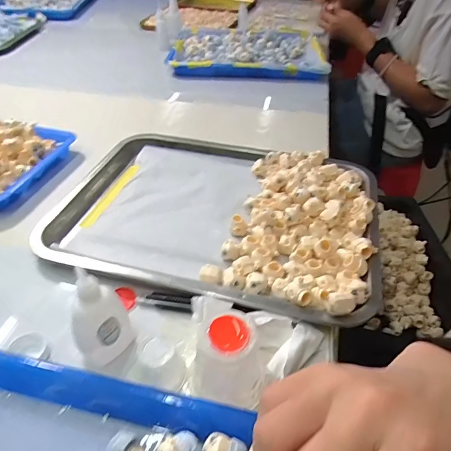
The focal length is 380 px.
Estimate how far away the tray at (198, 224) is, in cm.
43.1
